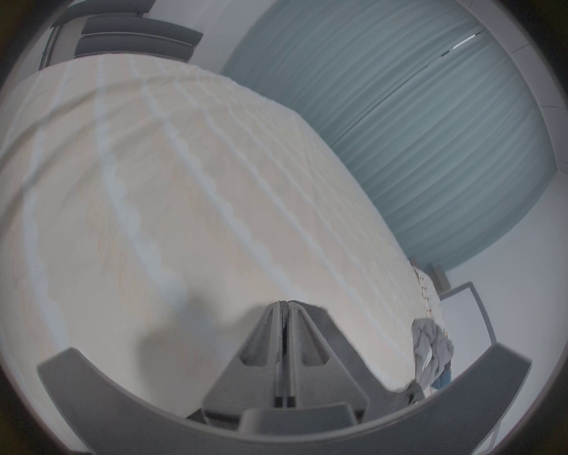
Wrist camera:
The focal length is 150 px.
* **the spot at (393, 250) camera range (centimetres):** 64
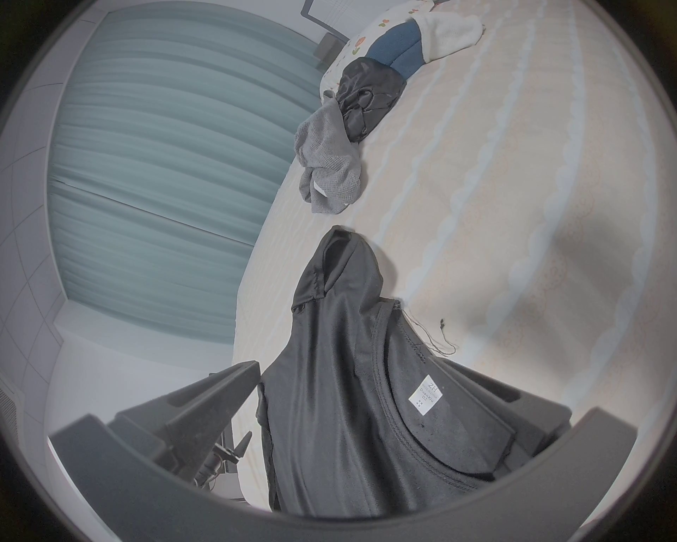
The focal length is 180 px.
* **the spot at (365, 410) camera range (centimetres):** 16
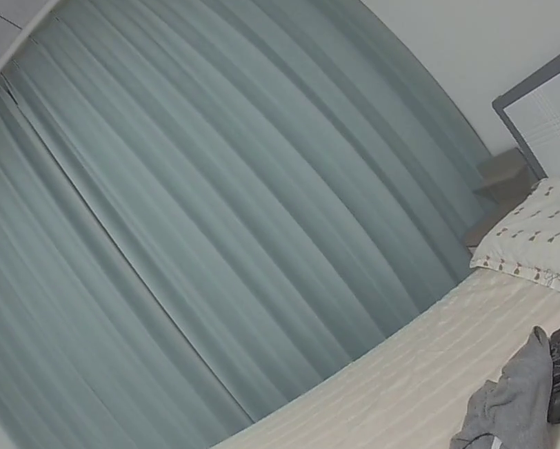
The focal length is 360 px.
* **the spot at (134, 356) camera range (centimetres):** 170
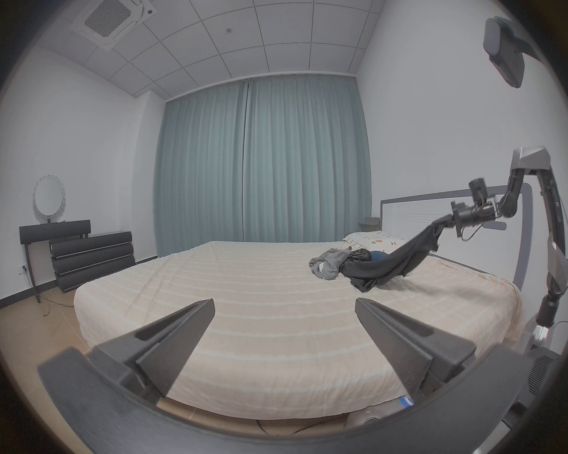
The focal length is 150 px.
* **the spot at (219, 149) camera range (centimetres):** 193
